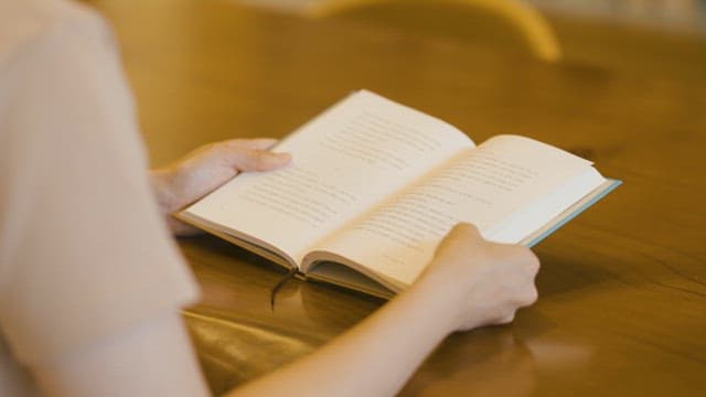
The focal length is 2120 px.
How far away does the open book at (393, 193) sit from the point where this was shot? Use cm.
135.8 cm.
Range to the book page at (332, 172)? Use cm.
138.1 cm.
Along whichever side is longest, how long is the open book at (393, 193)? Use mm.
279 mm.
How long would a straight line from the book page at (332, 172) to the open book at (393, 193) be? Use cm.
4.7 cm.
